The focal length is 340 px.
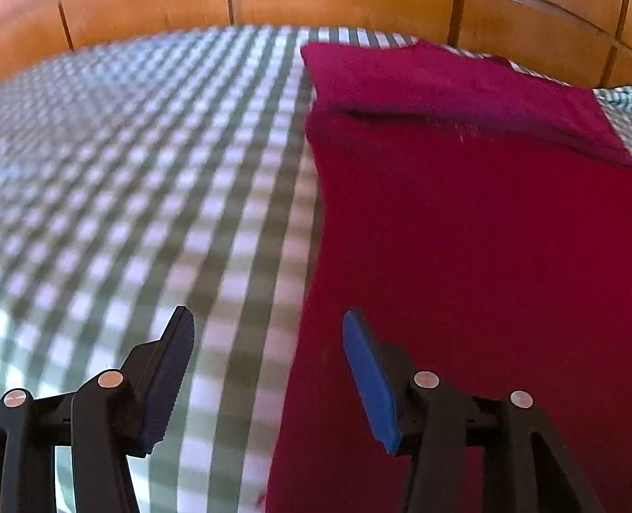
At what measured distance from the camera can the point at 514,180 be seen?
0.757 feet

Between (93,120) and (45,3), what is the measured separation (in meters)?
0.525

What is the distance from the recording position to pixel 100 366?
13.2 centimetres

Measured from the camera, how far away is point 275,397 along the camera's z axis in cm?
13.6

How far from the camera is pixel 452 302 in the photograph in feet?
0.548

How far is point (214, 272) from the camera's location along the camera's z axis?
0.174 m

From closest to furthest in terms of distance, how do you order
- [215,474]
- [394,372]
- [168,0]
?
[394,372]
[215,474]
[168,0]

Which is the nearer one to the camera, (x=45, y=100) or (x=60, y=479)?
(x=60, y=479)

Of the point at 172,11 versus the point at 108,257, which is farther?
the point at 172,11

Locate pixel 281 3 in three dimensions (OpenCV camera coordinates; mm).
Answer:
(-43, -434, 457)

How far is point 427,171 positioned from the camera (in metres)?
0.225

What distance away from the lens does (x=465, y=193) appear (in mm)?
216

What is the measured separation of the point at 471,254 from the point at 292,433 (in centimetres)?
13.9

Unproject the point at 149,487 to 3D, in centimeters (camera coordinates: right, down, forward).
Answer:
(-6.4, 9.9, 10.2)

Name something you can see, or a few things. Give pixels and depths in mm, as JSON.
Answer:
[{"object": "checked bed", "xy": [94, 194], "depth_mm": 205}, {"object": "red cloth", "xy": [478, 260], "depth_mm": 185}]

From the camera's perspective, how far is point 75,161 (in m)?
0.230

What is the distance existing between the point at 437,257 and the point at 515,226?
0.075m

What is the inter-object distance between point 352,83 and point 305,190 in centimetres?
12.0
